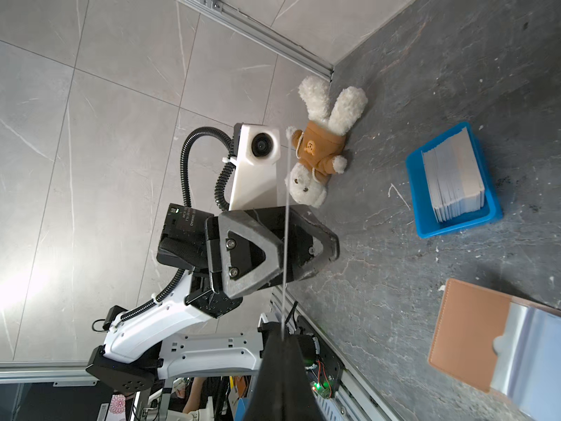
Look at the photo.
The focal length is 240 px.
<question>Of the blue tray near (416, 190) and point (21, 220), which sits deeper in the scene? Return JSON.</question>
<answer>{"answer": "point (21, 220)"}</answer>
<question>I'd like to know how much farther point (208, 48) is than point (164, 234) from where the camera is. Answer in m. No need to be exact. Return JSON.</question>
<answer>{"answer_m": 0.45}</answer>
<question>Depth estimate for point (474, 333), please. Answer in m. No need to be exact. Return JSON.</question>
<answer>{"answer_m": 0.26}</answer>
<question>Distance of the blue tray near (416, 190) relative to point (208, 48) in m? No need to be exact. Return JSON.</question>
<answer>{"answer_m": 0.70}</answer>
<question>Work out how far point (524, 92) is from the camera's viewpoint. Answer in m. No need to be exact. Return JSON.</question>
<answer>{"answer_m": 0.29}</answer>
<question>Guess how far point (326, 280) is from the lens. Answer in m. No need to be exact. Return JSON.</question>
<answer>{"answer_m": 0.58}</answer>
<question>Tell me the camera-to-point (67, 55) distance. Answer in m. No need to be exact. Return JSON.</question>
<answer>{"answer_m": 0.60}</answer>
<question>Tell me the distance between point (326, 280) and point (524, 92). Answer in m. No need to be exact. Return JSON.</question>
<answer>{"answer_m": 0.46}</answer>
